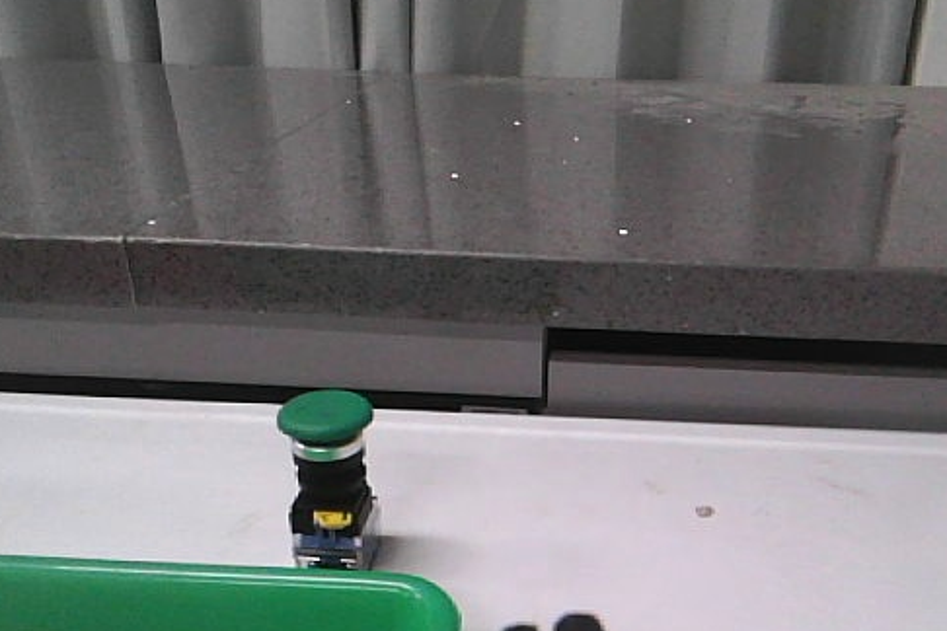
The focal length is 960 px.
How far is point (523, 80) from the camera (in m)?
0.969
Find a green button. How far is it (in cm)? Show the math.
Pixel: (328, 415)
Endpoints: (277, 417), (371, 417)
Size in the image = 371 - 277 = 94 px
Actual size ≈ 3.7 cm
Distance from the camera = focal length * actual size / size in the image = 960 * 3.7 / 94 = 37.8 cm
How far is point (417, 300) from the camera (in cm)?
51.7
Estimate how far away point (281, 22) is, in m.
0.997
